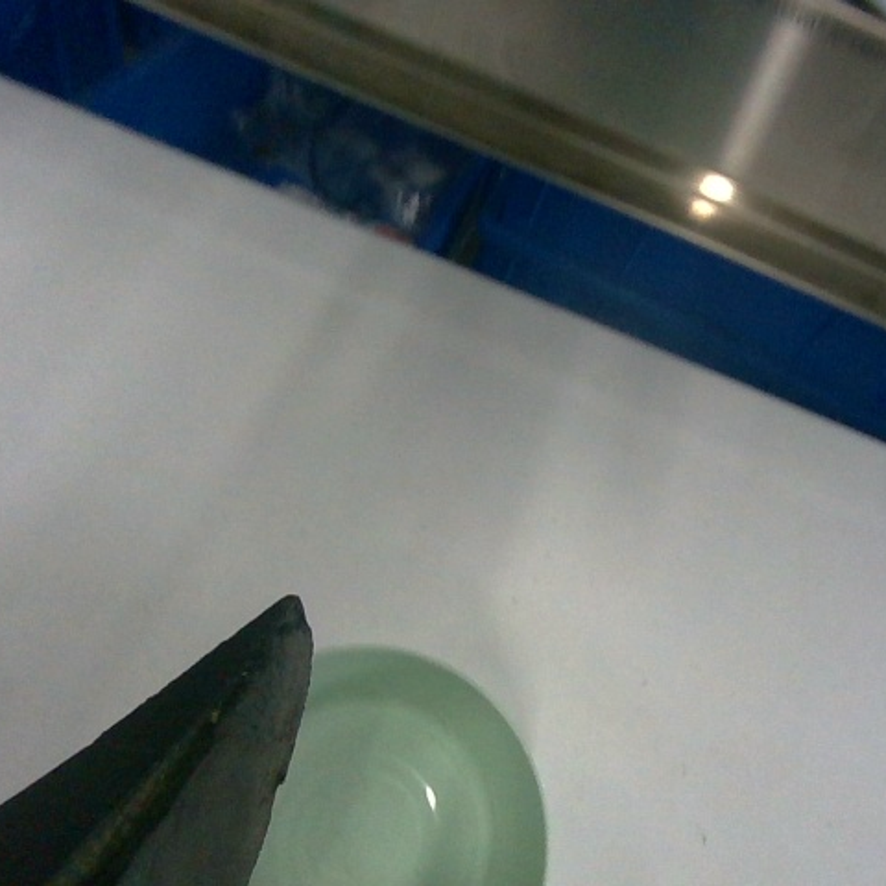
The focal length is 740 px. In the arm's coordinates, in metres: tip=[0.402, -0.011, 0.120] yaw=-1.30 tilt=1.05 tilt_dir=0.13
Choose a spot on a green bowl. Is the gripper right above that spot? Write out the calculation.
Green bowl: pixel (407, 790)
Where the gripper would land: (447, 775)
Gap right in the picture ~ -0.014 m
Gap up in the picture ~ -0.005 m
Picture right, in the arm's axes = (cos(yaw), sin(yaw)) = (cos(-1.30), sin(-1.30)) = (0.267, -0.964)
Picture up, in the arm's axes = (-sin(yaw), cos(yaw)) = (0.964, 0.267)
Move = gap right * picture right + gap up * picture up = -0.014 * (0.267, -0.964) + (-0.005) * (0.964, 0.267) = (-0.009, 0.012) m
Target = tip + move = (0.402, -0.011) + (-0.009, 0.012) = (0.393, 0.001) m
Distance to move = sqrt((-0.009)**2 + 0.012**2) = 0.015 m
Lined up (within 0.02 m)? 0.015 < 0.02, so yes
